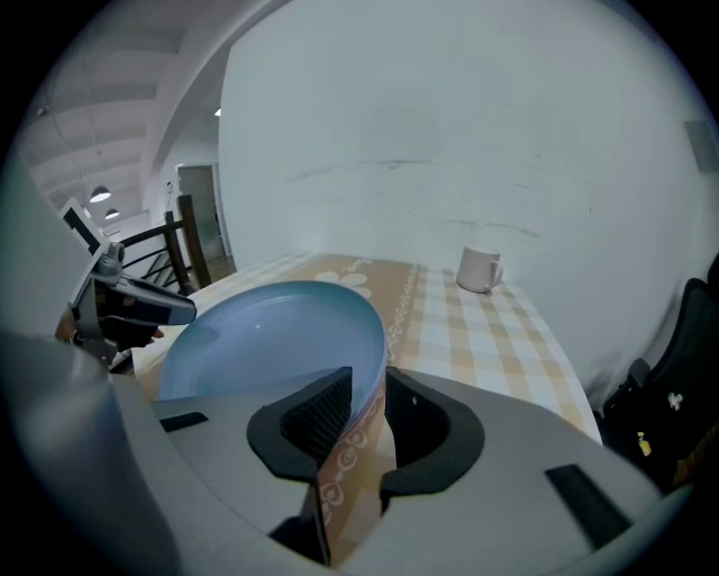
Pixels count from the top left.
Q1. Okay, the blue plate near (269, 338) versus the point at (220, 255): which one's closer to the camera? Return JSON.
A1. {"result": "blue plate near (269, 338)"}

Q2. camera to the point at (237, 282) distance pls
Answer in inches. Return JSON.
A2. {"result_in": 15.4}

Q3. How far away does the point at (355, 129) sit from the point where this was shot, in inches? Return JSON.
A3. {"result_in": 15.7}

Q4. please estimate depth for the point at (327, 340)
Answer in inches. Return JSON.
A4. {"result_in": 7.2}

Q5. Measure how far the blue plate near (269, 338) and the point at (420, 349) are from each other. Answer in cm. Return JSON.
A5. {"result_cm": 19.3}

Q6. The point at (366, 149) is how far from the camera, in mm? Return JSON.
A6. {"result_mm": 415}

